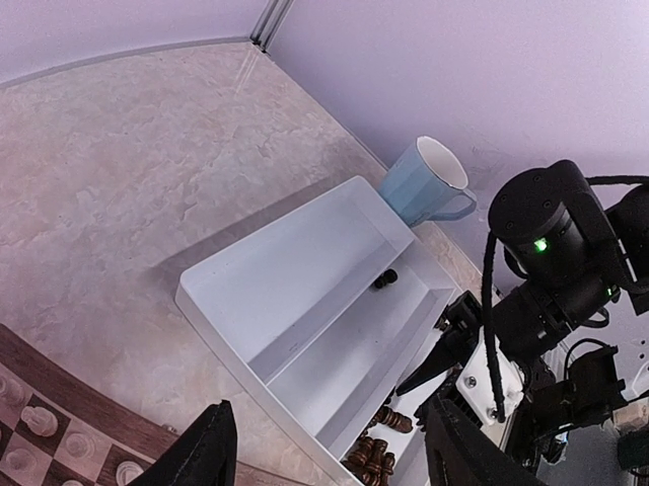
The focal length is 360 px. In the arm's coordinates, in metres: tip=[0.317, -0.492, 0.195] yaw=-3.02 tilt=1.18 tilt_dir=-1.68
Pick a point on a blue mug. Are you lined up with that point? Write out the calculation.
Blue mug: pixel (427, 177)
Spot straight below the gripper: (205, 451)
Offset right in the picture ~ 0.171 m
Offset up in the picture ~ 0.273 m
Picture right, in the arm's axes = (cos(yaw), sin(yaw)) = (cos(-3.02), sin(-3.02)) = (-0.993, -0.121)
Picture up, in the arm's axes = (-sin(yaw), cos(yaw)) = (0.121, -0.993)
Move = offset right * picture right + offset up * picture up = 0.171 * (-0.993, -0.121) + 0.273 * (0.121, -0.993) = (-0.137, -0.292) m
Target = tip + move = (0.317, -0.492) + (-0.137, -0.292) = (0.180, -0.784) m
Distance to move = sqrt((-0.137)**2 + (-0.292)**2) = 0.323 m
Lined up (within 0.02 m)? 0.323 >= 0.02, so no
